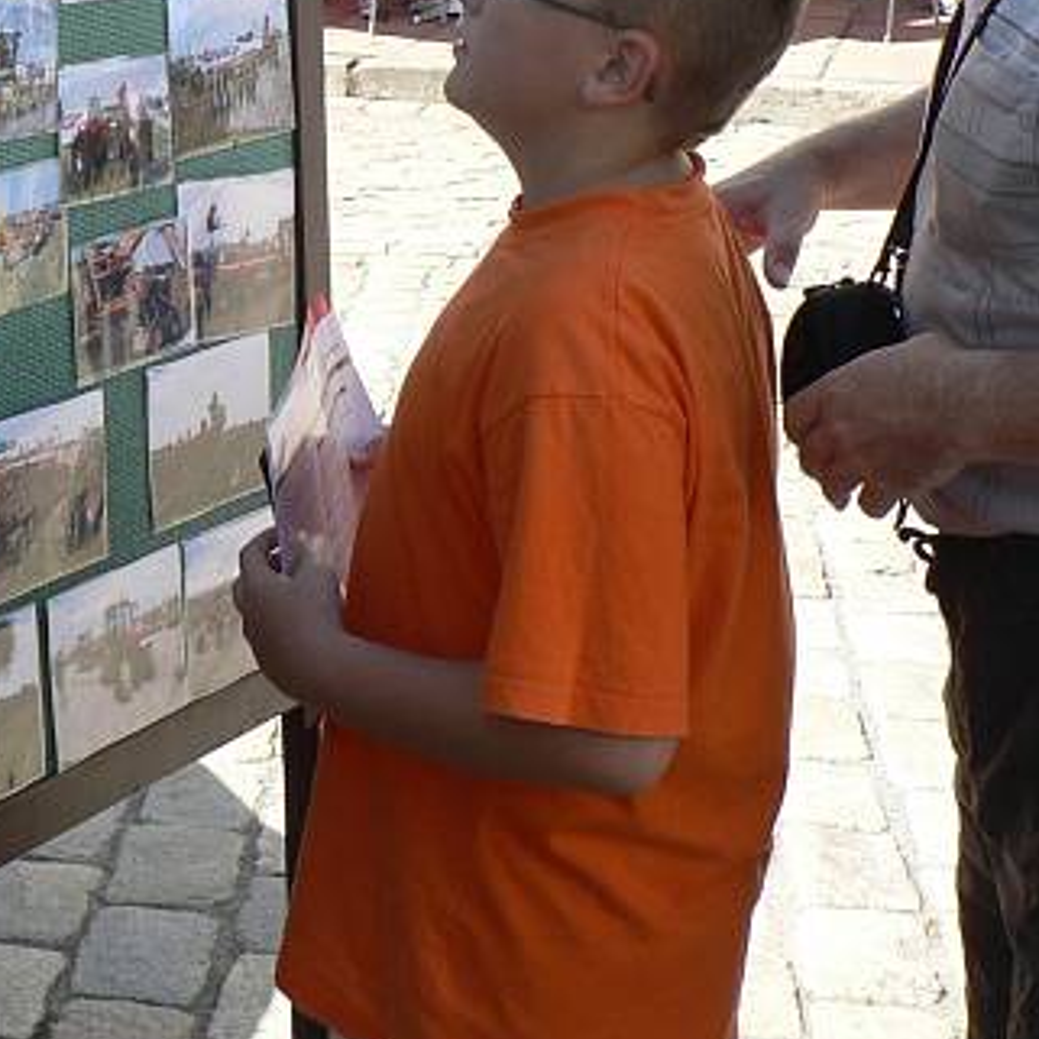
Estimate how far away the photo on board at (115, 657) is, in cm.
283.6
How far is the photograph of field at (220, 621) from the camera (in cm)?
296.1
